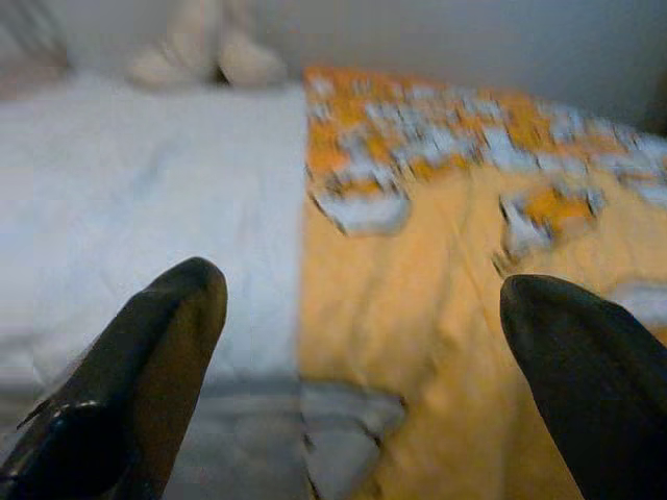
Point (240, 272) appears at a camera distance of 46 cm.
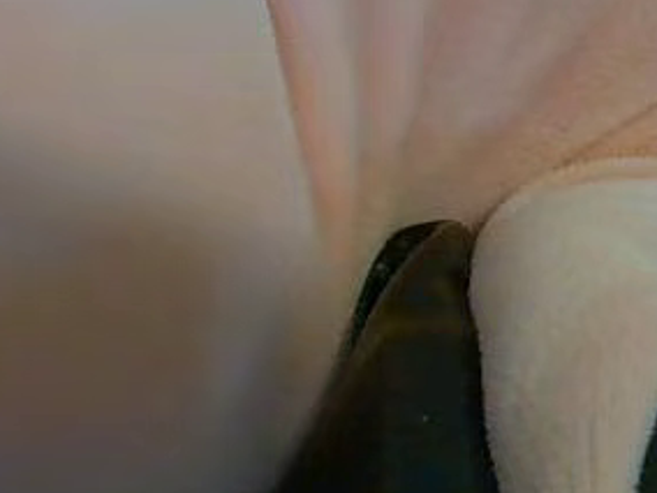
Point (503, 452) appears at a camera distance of 6 cm.
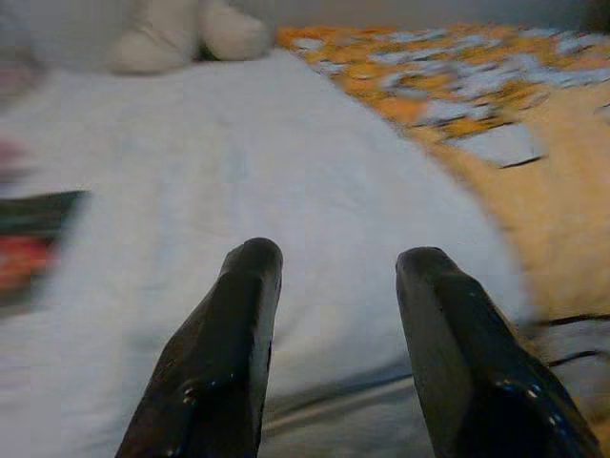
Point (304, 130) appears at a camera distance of 64 cm.
